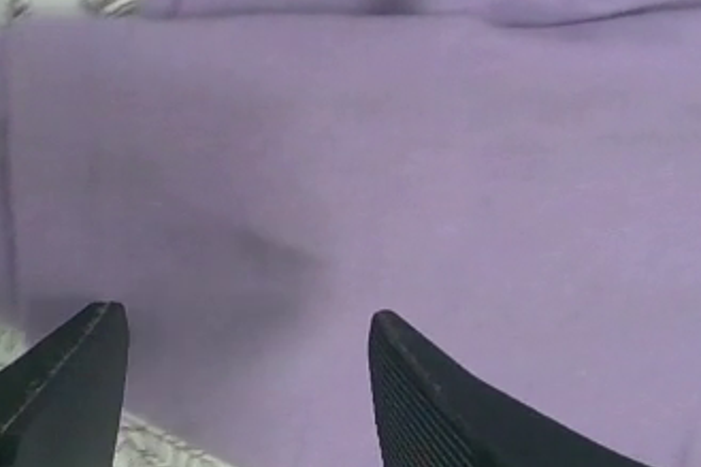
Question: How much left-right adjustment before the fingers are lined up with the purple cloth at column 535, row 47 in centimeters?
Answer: Right 6.0 cm

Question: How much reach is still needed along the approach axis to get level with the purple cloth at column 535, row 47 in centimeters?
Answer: Roughly 5.6 cm

